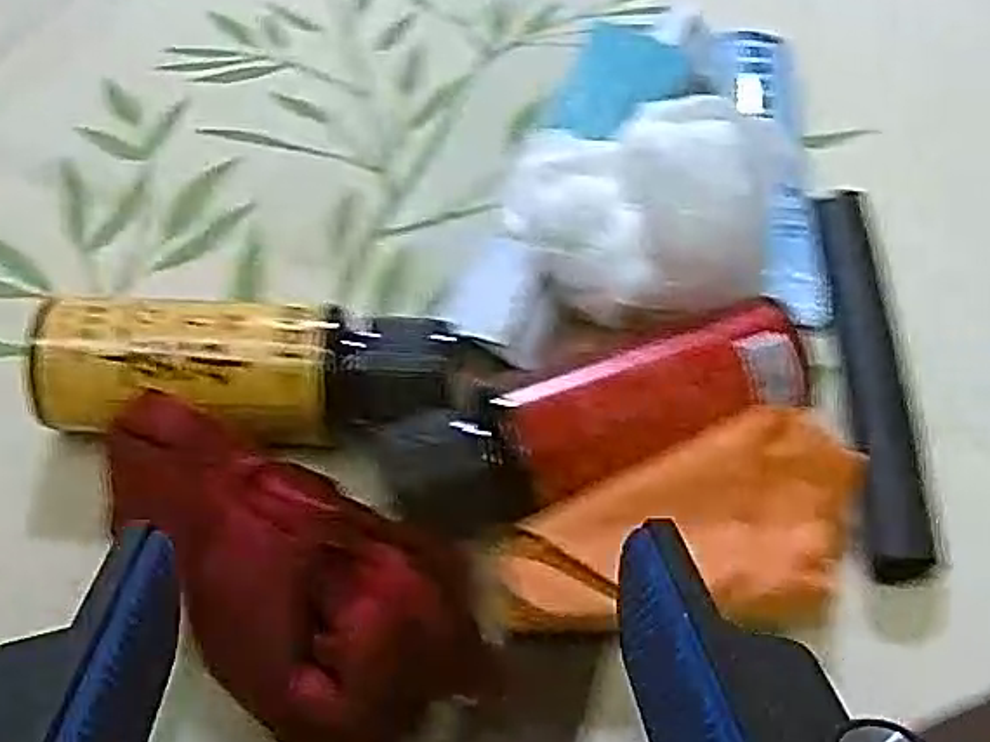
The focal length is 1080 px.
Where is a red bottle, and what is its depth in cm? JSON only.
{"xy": [556, 435], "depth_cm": 15.6}
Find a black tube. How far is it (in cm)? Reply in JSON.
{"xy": [876, 395], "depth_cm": 17.3}
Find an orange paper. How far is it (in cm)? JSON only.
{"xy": [759, 490], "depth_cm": 15.2}
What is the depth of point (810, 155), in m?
0.23
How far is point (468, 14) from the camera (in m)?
0.28
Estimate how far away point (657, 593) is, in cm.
10.4
